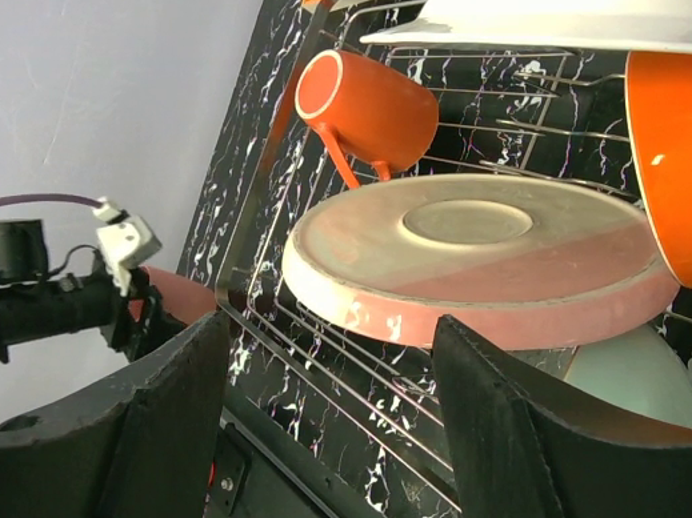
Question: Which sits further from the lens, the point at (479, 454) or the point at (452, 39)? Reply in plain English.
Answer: The point at (452, 39) is the farther one.

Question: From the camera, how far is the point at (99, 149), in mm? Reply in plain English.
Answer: Looks like 780 mm.

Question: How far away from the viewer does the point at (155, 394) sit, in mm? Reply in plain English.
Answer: 85 mm, roughly.

